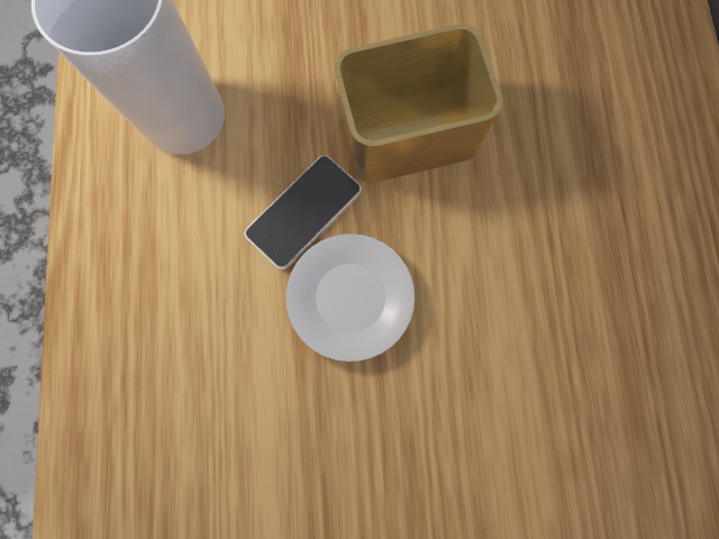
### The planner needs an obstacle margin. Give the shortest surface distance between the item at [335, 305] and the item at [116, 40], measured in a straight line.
About 19 centimetres

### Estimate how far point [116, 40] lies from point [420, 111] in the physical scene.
About 36 centimetres

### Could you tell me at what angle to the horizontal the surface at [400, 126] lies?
About 0 degrees

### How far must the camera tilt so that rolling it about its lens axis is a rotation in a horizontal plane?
About 11 degrees

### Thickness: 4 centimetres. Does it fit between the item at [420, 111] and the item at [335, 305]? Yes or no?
Yes

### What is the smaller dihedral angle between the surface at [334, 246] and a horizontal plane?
About 26 degrees

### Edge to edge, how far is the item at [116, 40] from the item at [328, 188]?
About 12 centimetres

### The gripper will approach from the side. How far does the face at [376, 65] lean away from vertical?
About 0 degrees

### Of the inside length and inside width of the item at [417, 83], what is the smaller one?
About 10 centimetres

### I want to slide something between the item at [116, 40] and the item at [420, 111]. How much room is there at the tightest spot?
About 14 centimetres

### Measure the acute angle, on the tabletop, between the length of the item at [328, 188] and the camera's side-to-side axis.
About 47 degrees

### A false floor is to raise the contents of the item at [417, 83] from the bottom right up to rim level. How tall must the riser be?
About 10 centimetres

